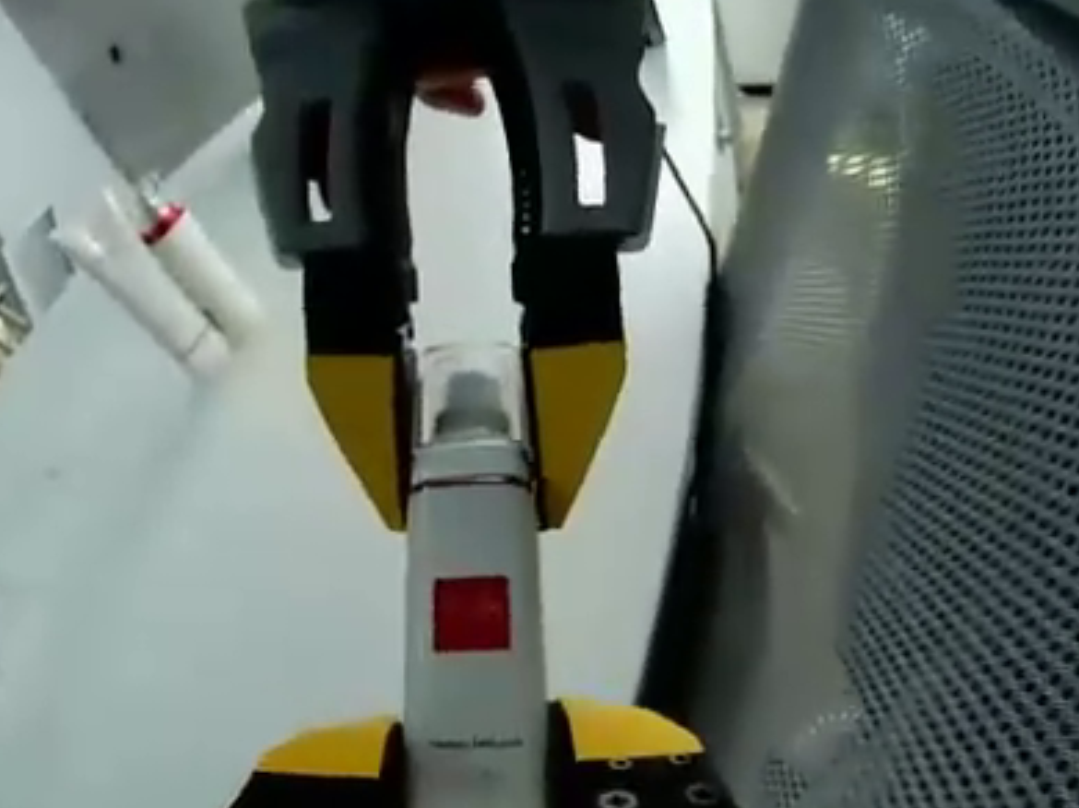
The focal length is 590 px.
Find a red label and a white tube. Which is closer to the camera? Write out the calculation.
Red label: pixel (471, 607), depth ≈ 10.8 cm
White tube: pixel (100, 244), depth ≈ 34.9 cm
Comparison: 10.8 < 34.9
Answer: red label
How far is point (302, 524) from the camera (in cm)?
31.7
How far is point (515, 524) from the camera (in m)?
0.118
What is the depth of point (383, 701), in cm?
23.9
